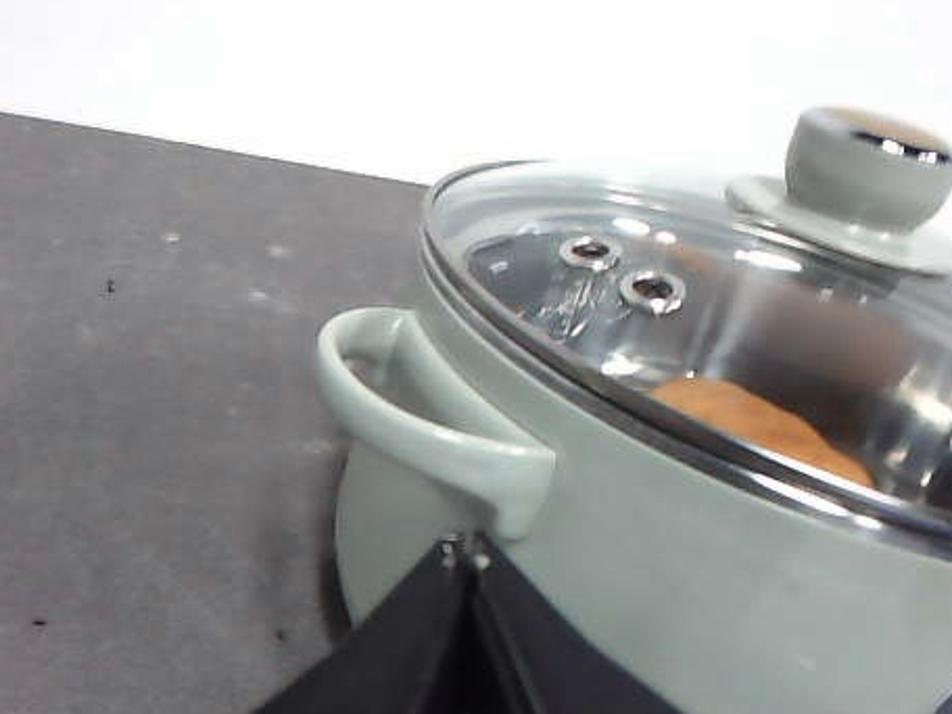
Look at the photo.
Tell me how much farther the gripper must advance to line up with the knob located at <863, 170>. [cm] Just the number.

13.7

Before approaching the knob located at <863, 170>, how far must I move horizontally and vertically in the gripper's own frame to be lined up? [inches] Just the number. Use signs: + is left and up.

-4.1, 1.3

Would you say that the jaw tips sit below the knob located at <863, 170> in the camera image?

yes

